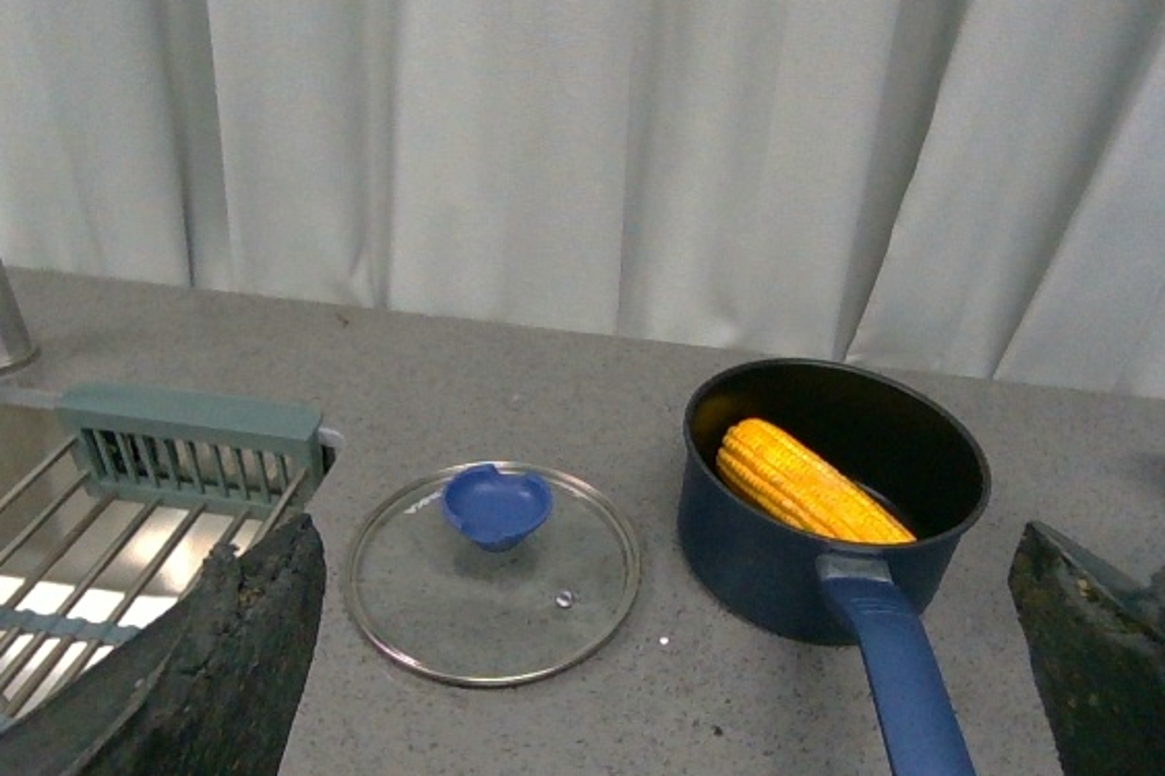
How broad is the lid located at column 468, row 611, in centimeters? 16.6 cm
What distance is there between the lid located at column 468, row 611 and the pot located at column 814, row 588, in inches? 7.3 in
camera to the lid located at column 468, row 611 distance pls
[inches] 17.9 in
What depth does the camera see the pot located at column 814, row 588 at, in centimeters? 41.5 cm
